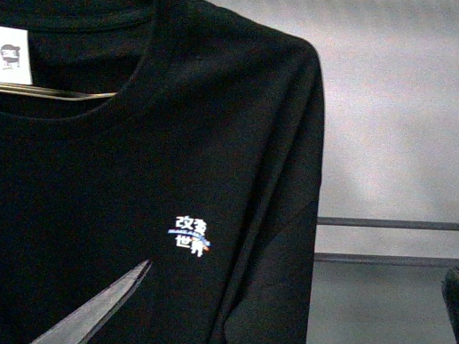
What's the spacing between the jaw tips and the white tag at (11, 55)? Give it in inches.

It's 10.4 inches.

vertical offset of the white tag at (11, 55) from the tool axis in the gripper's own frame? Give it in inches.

It's 1.5 inches up.

